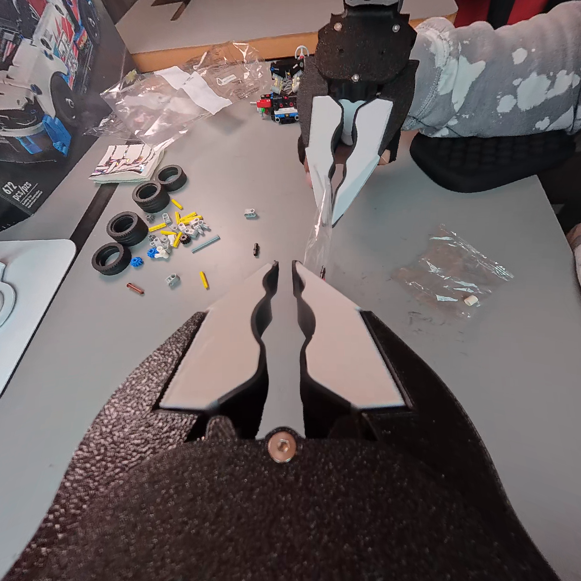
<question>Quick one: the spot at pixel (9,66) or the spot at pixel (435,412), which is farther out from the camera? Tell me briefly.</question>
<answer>I think the spot at pixel (9,66).</answer>
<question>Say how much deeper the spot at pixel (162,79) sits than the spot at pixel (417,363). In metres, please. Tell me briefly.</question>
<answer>Around 0.367 meters deeper.</answer>
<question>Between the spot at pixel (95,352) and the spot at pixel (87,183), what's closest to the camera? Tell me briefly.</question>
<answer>The spot at pixel (95,352) is closest.</answer>
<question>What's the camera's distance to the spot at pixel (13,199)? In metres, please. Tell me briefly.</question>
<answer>Around 0.356 meters.</answer>
